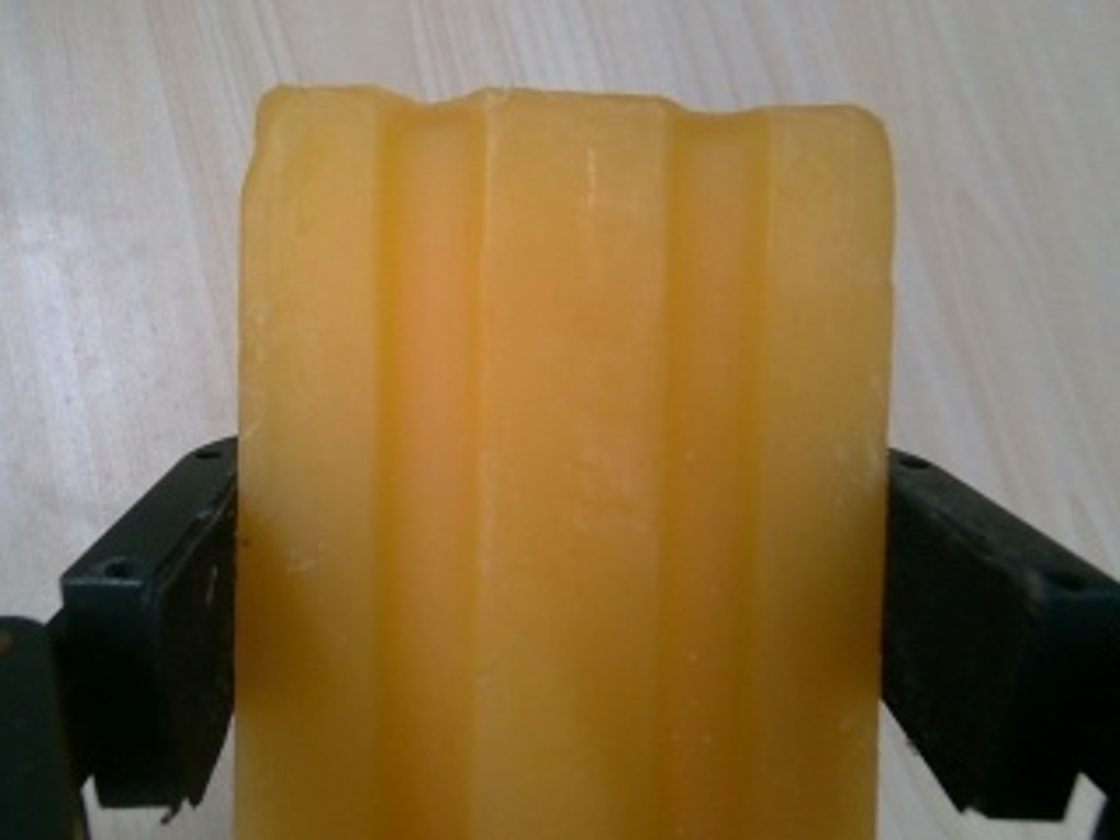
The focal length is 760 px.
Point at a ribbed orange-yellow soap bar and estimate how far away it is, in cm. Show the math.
Location: (565, 474)
Edges: (241, 463), (885, 469)
Size in the image = √((885 - 241)² + (469 - 463)²) = 644 px
Actual size ≈ 6.7 cm
Distance from the camera = focal length · actual size / size in the image = 760 · 6.7 / 644 = 7.9 cm
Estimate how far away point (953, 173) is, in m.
0.237
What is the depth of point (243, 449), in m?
0.079
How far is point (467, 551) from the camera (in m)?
0.076
